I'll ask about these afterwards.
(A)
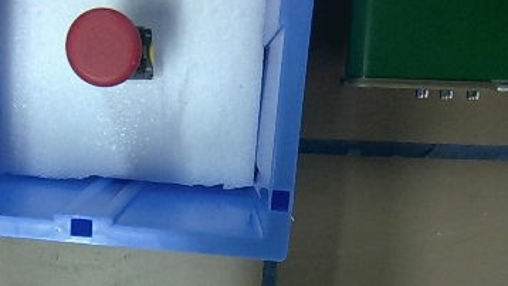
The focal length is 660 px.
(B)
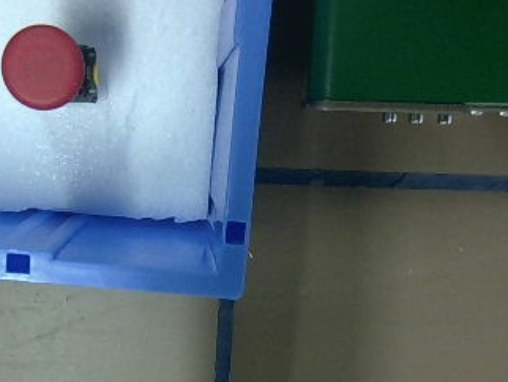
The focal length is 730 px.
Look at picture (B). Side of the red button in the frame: left.
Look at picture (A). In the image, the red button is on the left.
